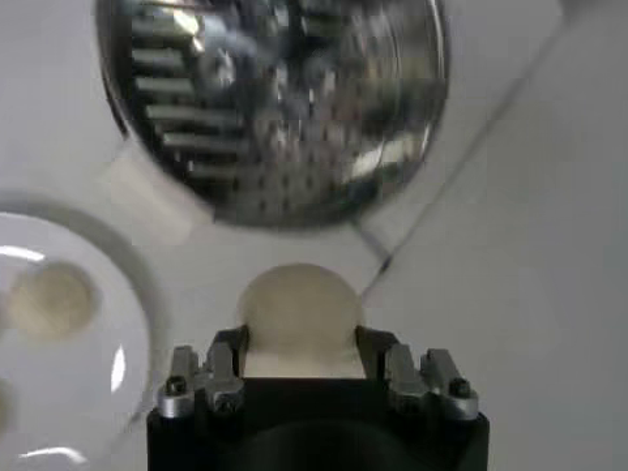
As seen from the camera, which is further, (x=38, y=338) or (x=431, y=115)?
(x=38, y=338)

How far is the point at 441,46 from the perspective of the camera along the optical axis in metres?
0.382

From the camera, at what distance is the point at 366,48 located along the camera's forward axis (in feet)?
1.321

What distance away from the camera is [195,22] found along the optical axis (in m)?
0.359

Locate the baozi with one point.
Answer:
(300, 311)

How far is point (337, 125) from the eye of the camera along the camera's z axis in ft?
1.346

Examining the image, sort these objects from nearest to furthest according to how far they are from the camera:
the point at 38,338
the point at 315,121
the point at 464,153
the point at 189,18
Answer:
the point at 189,18
the point at 315,121
the point at 38,338
the point at 464,153

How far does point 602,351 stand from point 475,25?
62.3 cm

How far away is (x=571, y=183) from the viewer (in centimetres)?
76.9

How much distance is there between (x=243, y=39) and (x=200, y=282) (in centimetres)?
28.8

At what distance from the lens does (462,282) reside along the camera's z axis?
688 mm

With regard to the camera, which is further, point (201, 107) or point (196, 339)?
point (196, 339)

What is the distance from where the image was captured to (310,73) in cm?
40.1

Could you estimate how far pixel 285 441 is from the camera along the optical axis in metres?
0.128

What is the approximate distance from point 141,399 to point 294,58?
410 mm

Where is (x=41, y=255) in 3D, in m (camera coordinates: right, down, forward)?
(-0.294, 0.021, 0.438)

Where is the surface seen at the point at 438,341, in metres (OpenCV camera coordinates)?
(0.189, 0.163, 0.672)

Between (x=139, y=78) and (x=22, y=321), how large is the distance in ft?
0.970
